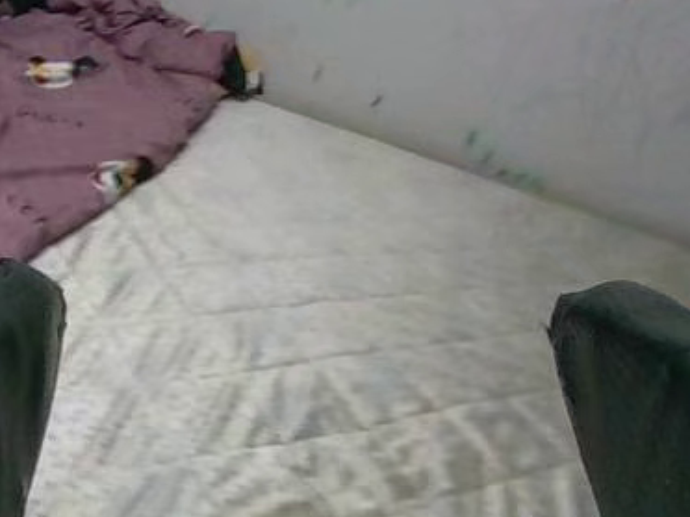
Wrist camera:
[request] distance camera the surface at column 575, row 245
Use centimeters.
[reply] 126.5 cm.
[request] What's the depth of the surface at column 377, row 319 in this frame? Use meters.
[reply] 0.886 m.
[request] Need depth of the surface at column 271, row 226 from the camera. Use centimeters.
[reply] 99.9 cm.
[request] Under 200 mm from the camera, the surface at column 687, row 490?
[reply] Yes.
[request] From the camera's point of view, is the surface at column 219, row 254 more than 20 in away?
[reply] Yes.
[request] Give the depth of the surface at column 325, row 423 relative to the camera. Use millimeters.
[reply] 705 mm.
